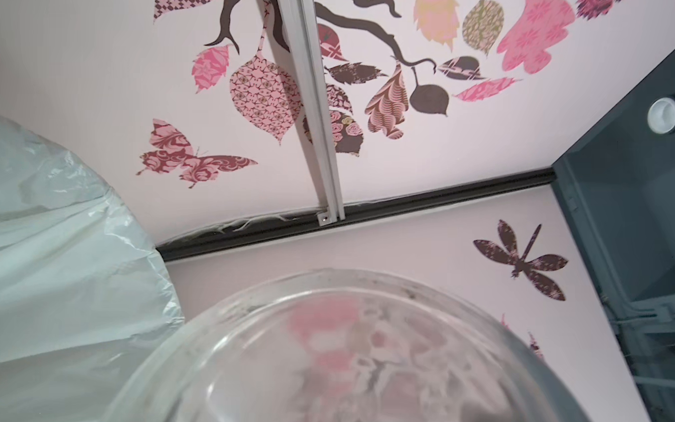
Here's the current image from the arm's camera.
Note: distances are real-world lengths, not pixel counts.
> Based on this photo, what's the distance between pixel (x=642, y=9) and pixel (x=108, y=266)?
0.621 m
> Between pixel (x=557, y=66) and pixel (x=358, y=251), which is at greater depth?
pixel (x=358, y=251)
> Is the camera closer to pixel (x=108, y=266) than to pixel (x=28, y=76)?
yes
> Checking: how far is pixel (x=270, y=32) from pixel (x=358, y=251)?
0.520 m
